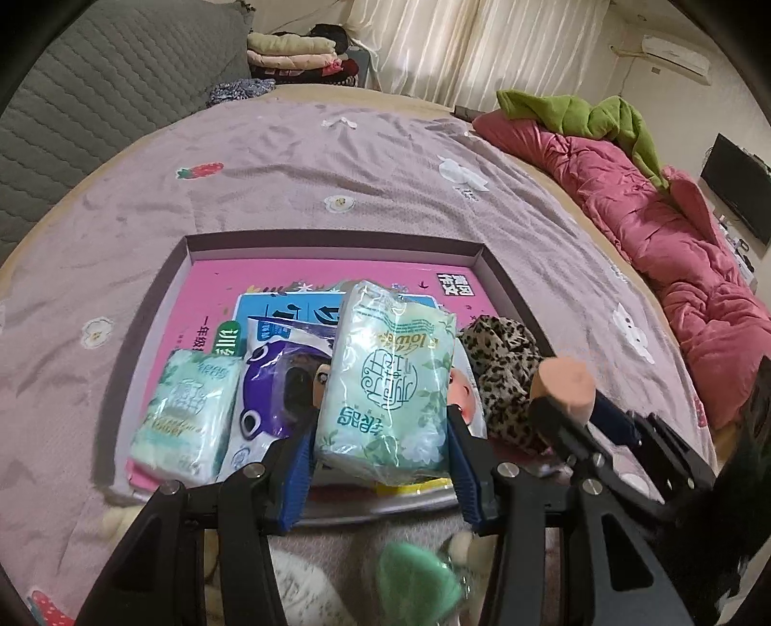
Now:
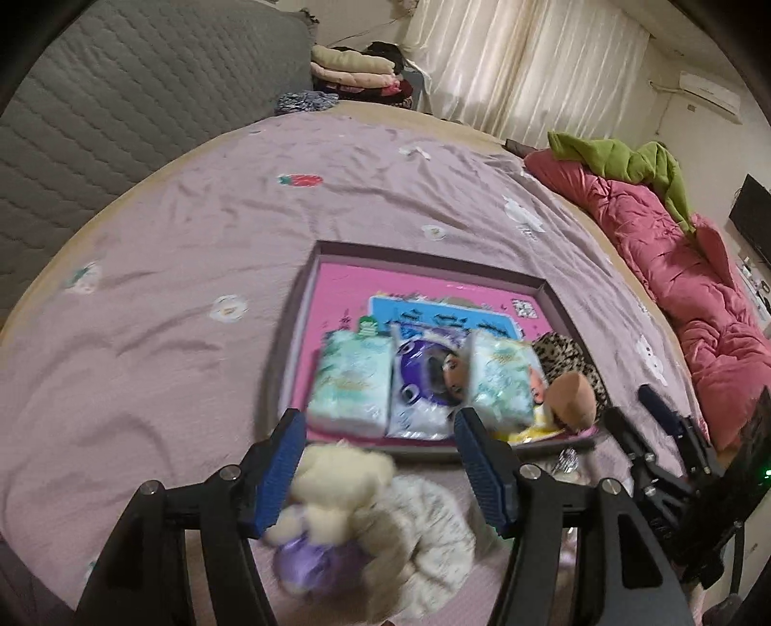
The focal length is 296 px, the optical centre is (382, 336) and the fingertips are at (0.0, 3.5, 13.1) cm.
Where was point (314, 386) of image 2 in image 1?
[139, 425]
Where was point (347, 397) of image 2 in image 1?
[164, 442]
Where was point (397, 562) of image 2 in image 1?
out of view
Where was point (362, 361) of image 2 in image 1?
[192, 392]
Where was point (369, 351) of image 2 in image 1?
[205, 377]
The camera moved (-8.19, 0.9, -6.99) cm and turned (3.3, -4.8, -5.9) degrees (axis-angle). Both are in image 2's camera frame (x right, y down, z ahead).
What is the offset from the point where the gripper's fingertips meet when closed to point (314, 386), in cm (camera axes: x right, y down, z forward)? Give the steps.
Same point in image 1: (139, 425)
Lens distortion: too large to triangulate
Depth by eye ≈ 19.5 cm
Right of the camera ≈ -4.6 cm
Down from the camera ≈ 3.4 cm
Offset = (right, down, depth) − fingertips = (-4.6, 3.4, 19.5) − (0.0, 3.5, 13.1) = (-4.6, -0.1, 6.4) cm
Is that point where the fingertips would close? no
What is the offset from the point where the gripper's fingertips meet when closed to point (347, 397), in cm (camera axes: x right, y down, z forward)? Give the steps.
Same point in image 1: (164, 442)
Lens distortion: too large to triangulate
Depth by eye ≈ 19.0 cm
Right of the camera = (x − centre x) × depth / focal length = (347 − 382) × 19.0 / 296 = -2.2 cm
Down from the camera = (y − centre y) × depth / focal length = (397 − 336) × 19.0 / 296 = 3.9 cm
Offset = (right, down, depth) − fingertips = (-2.2, 3.9, 19.0) − (0.0, 3.5, 13.1) = (-2.2, 0.4, 5.9) cm
Is that point where the fingertips would close? no
